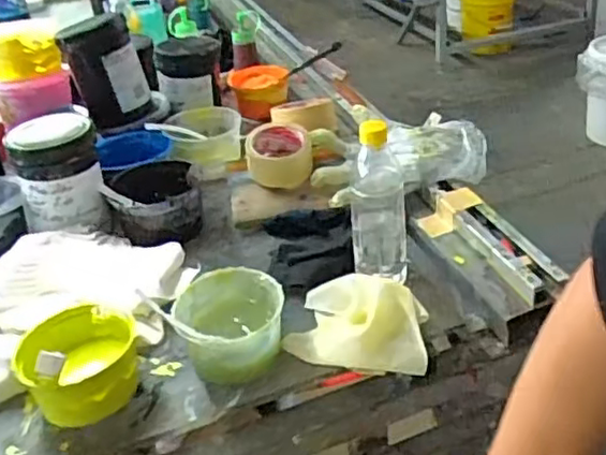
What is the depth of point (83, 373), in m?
0.666
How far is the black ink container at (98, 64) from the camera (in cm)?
118.3
